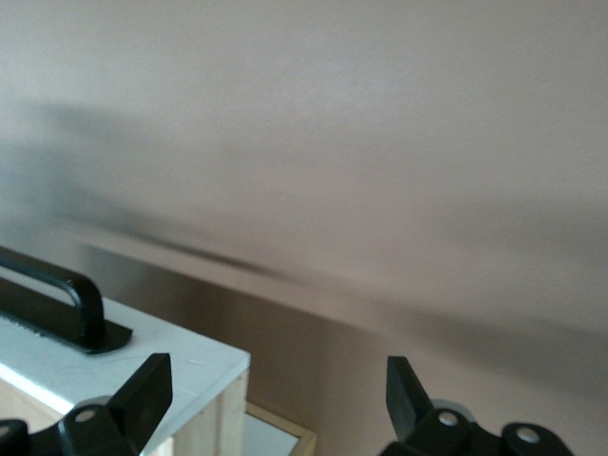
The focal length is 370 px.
depth at point column 562, row 404 (metres)	0.245
depth to point column 562, row 52 (metres)	0.208
camera range to point column 166, row 358 (metres)	0.145
